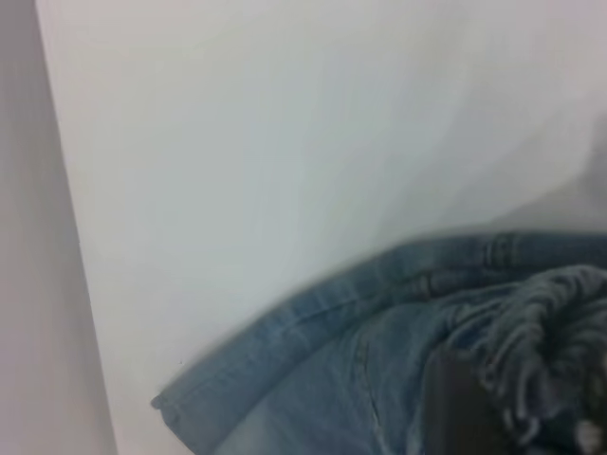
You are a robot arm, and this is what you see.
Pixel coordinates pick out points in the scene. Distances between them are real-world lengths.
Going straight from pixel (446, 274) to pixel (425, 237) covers 19 millimeters.
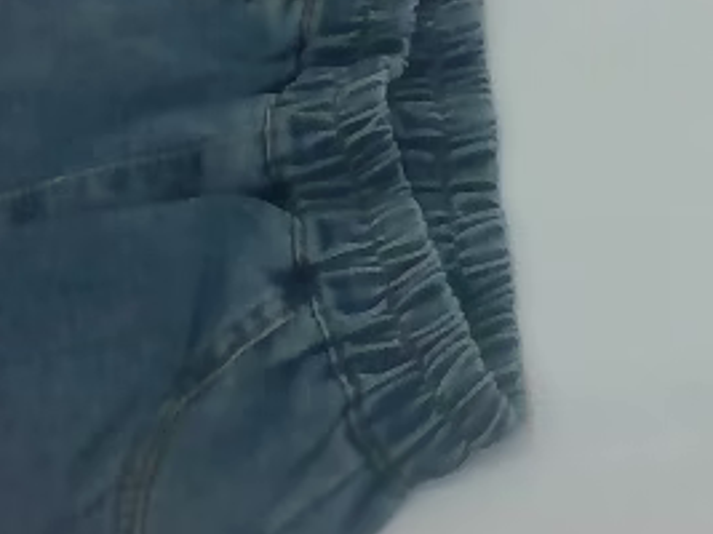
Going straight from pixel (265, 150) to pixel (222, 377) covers 89 millimeters.
